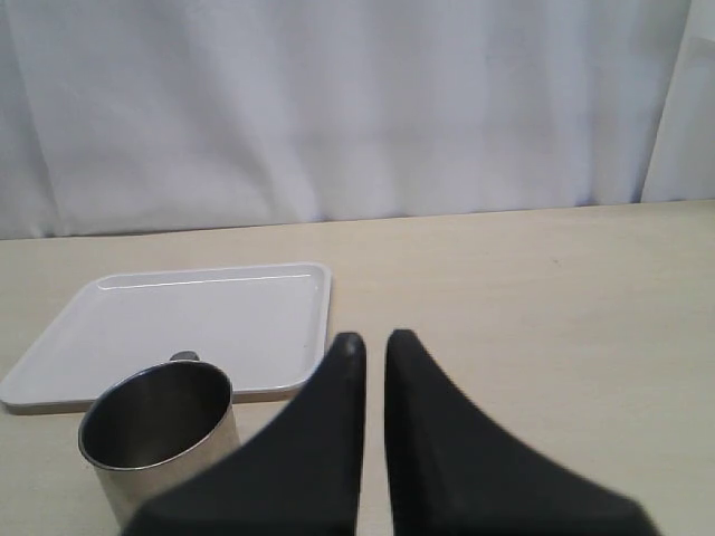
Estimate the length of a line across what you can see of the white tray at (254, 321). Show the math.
Physical size: about 27.6 cm
Edge pixels: (32, 344), (325, 325)
Size in pixels = sqrt((325 - 32)^2 + (344 - 325)^2) = 294 px
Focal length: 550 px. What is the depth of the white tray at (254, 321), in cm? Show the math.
Depth = focal length * physical size / size in pixels = 550 * 27.6 / 294 = 51.6 cm
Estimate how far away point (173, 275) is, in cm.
61.9
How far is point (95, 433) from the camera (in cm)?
31.1
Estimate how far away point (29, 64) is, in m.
0.639
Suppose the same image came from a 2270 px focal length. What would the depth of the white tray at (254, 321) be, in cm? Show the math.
Depth = focal length * physical size / size in pixels = 2270 * 27.6 / 294 = 213.1 cm
